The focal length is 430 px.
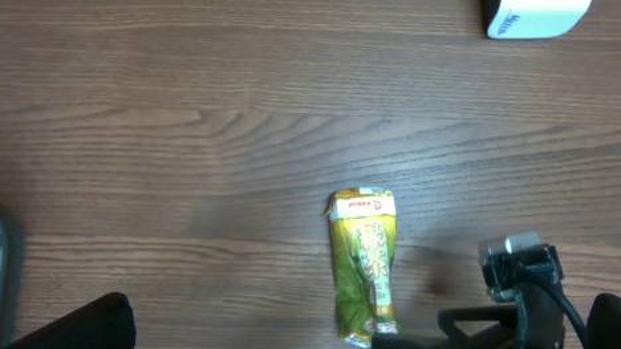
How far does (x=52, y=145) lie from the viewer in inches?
16.83

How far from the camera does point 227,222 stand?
16.30 inches

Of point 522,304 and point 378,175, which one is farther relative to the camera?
point 378,175

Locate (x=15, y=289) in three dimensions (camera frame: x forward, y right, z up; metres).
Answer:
(0.412, -0.263, -0.103)

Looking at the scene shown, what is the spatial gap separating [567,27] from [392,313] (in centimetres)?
32.5

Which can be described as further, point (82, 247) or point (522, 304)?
point (82, 247)

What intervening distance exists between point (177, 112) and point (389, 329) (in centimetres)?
28.0

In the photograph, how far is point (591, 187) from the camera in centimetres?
40.9

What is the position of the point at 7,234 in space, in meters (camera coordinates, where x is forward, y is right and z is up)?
(0.417, -0.273, -0.054)

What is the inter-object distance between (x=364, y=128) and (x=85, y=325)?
359mm

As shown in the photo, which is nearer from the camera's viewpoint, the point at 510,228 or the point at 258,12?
the point at 510,228

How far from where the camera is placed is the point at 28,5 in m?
0.446

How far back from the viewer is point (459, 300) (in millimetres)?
399

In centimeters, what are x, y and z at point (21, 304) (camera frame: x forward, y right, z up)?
(41.1, -25.6, -11.6)

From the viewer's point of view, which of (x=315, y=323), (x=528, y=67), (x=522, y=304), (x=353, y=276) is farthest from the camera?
(x=528, y=67)

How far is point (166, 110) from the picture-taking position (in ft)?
1.408

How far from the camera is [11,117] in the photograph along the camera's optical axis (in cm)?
43.2

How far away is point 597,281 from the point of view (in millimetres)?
398

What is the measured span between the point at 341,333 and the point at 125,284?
20.1 cm

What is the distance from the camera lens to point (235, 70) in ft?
1.418

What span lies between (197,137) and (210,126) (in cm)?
1.6

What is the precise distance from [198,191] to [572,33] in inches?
16.48

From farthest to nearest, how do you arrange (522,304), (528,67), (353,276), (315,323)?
(528,67), (315,323), (353,276), (522,304)
